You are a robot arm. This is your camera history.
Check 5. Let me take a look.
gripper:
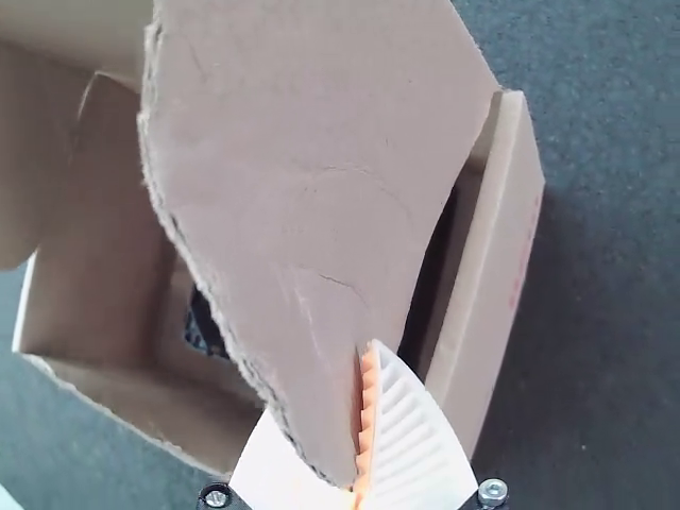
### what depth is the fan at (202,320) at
0.24 m

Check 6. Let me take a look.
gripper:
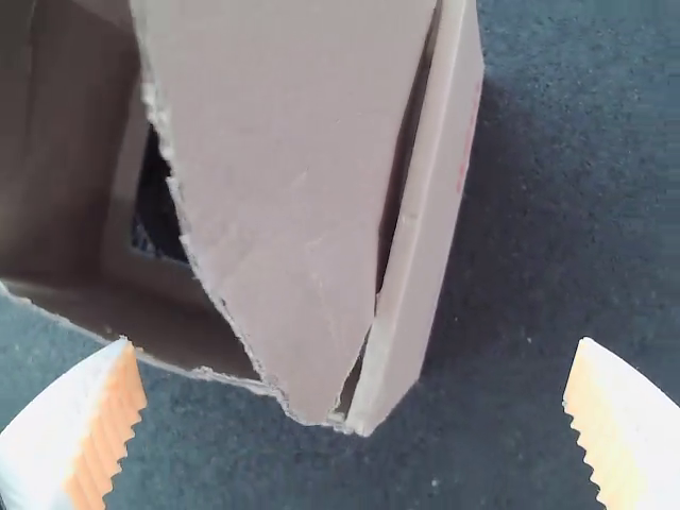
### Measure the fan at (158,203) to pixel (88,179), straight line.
0.04 m

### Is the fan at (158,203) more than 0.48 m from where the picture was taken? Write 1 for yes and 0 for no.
0

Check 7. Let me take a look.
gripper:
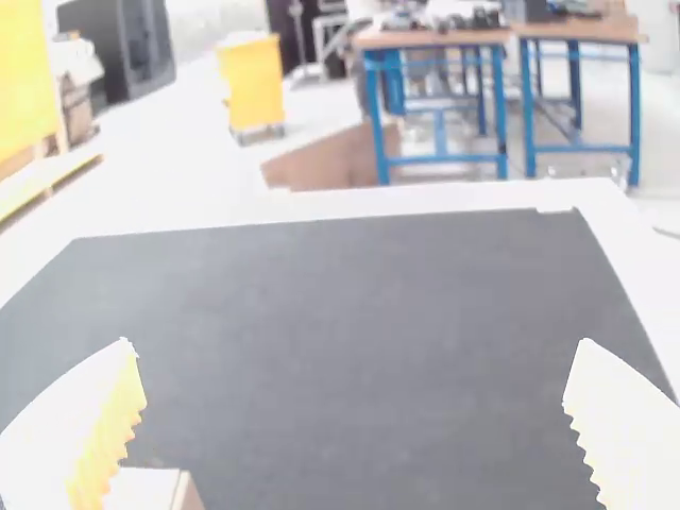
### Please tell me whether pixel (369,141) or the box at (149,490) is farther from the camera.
Pixel (369,141)

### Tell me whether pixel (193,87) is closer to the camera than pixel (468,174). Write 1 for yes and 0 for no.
0

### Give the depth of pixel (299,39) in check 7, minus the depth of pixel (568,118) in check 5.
6.39 m

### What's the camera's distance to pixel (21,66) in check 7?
3.88 m

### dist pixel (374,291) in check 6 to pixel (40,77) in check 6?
0.17 m

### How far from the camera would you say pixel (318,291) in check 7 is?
0.79 m

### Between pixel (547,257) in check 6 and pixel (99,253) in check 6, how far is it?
0.21 m

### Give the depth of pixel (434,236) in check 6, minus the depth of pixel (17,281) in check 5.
-0.17 m

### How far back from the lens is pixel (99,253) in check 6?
0.27 m

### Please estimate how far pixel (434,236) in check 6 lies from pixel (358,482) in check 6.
0.12 m

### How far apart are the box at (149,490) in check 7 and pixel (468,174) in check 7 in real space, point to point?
3.08 m

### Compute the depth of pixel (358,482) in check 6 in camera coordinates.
0.23 m

